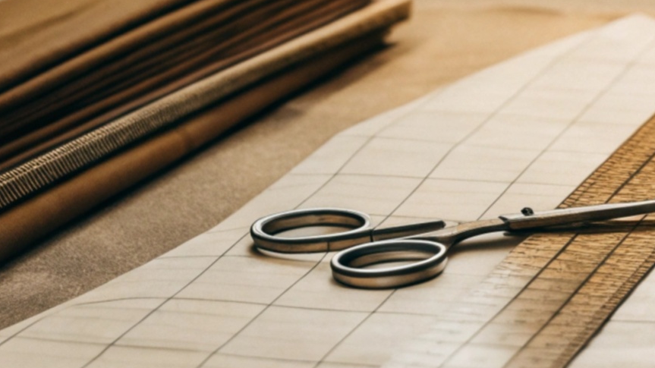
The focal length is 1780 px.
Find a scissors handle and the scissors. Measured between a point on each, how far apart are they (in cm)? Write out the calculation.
Scissors handle: at (331, 240), depth ≈ 80.8 cm
Scissors: at (417, 238), depth ≈ 79.8 cm
Offset across the image ≈ 4.0 cm
Depth offset = 80.8 - 79.8 = 1.0 cm
Straight-line distance = √(offset across the image² + depth offset²) = √(4.0² + 1.0²) = 4.1 cm
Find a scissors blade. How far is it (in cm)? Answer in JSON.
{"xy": [593, 213], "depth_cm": 81.4}
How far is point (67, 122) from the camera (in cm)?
93.5
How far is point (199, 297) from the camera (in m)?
0.776
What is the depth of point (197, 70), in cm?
104.2
